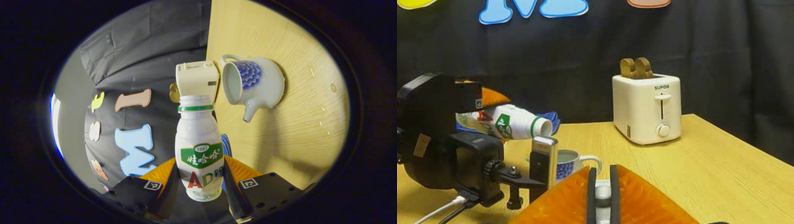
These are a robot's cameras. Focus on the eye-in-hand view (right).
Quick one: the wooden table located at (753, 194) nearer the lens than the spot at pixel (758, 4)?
yes
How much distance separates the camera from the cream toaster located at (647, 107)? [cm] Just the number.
49.8
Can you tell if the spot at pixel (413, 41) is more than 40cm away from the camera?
yes
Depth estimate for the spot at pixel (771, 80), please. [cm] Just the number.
53.5
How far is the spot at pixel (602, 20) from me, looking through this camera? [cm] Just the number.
68.3
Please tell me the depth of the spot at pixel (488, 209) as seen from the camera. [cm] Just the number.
29.5
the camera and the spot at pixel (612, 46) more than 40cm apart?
yes
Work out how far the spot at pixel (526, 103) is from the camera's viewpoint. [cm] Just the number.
75.2
